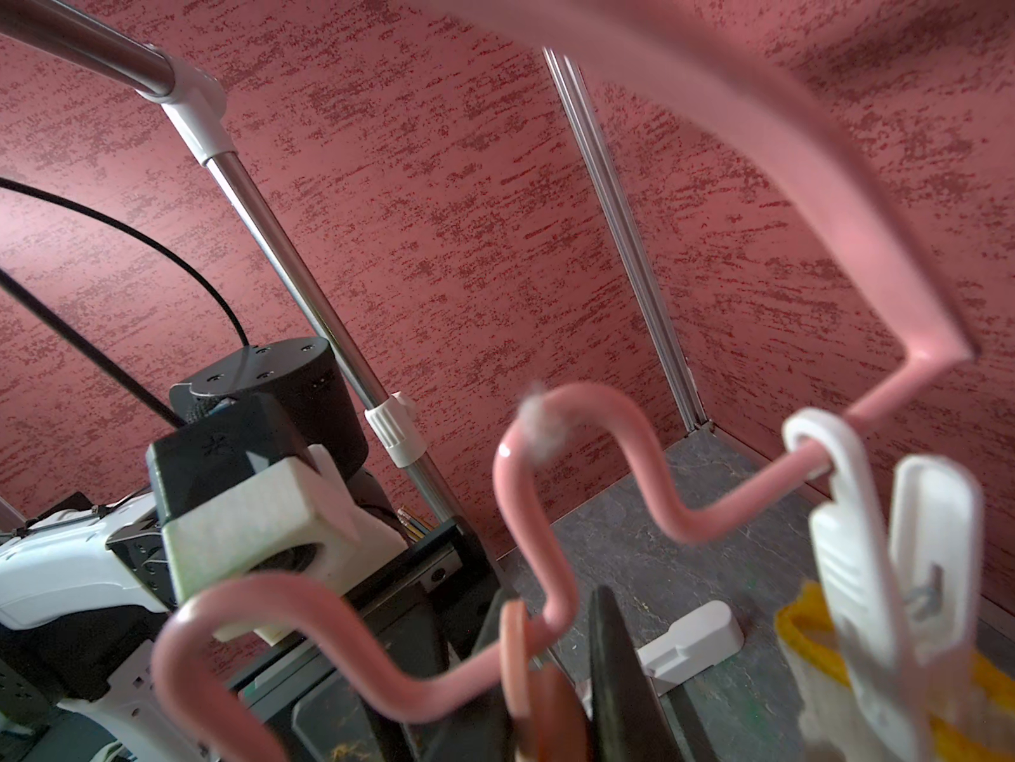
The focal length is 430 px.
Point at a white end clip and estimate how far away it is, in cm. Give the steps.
Position in the image: (393, 416)
Edge pixels: (385, 402), (419, 458)
Span in pixels = sqrt((419 - 385)^2 + (458 - 402)^2) = 66 px
Actual span: about 5.0 cm
Depth = focal length * actual span / span in pixels = 430 * 5.0 / 66 = 32.6 cm
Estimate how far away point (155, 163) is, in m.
0.57
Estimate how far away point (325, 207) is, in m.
0.64
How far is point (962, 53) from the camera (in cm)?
23.8
